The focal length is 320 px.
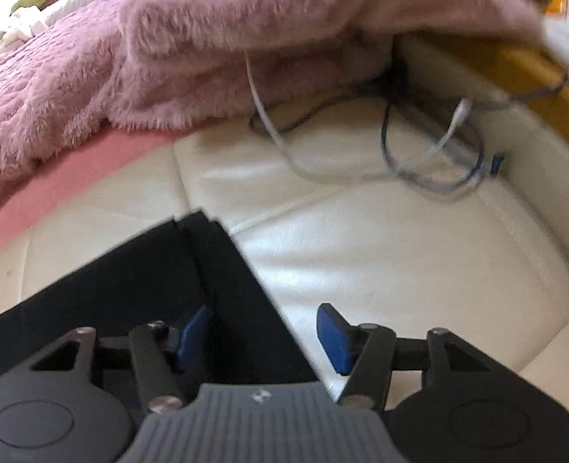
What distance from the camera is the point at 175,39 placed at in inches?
7.64

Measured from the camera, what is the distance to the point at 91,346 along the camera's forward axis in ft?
0.239

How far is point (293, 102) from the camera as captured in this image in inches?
11.18

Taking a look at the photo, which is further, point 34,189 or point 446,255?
point 34,189

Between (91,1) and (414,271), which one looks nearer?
(414,271)

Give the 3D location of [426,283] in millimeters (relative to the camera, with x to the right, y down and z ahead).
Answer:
(82, 29, 172)

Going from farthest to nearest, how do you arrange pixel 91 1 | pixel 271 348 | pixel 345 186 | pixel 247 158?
1. pixel 91 1
2. pixel 247 158
3. pixel 345 186
4. pixel 271 348

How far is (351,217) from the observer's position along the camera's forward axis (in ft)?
0.674

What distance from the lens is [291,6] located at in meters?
0.173

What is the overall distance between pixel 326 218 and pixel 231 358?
10.6cm

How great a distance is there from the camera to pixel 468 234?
0.184 meters

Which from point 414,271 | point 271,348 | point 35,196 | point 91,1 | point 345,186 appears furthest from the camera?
point 91,1

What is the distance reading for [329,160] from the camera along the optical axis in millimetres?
238

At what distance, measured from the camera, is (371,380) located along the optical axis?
66mm

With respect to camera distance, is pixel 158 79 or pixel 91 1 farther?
pixel 91 1

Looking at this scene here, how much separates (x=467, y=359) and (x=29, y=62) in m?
1.162

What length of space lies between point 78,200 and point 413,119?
32.4 centimetres

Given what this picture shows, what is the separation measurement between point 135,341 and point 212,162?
0.660 feet

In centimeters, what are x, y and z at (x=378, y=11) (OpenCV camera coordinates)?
(6.8, -15.2, 18.3)

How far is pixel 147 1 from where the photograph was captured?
0.176 meters

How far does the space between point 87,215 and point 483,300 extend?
31.6 centimetres

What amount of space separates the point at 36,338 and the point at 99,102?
256 mm

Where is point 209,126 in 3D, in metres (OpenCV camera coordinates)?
(-0.070, -0.100, 0.293)
